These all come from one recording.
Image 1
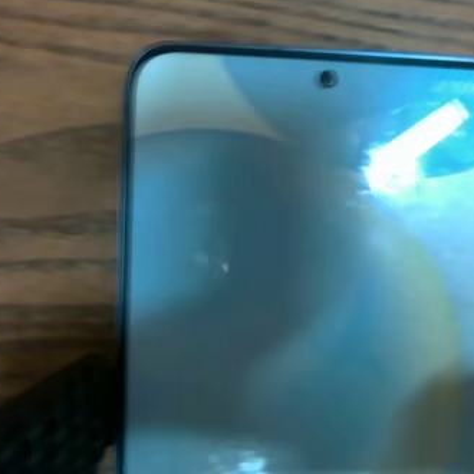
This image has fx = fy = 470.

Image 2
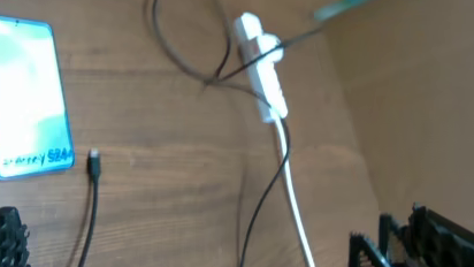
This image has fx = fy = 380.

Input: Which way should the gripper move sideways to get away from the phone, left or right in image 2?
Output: right
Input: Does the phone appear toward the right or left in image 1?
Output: right
